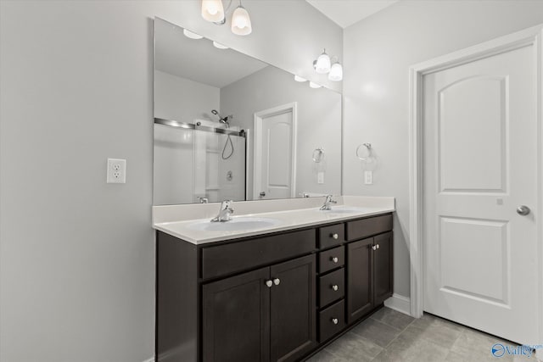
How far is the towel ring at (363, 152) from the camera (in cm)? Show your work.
Edges: (363, 143), (363, 161)
Actual span ≈ 16.5 cm
Span in the image = 161 − 143 = 18 px
Focal length ≈ 270 px
Distance = focal length × actual span / span in the image = 270 × 16.5 / 18 = 247.5 cm
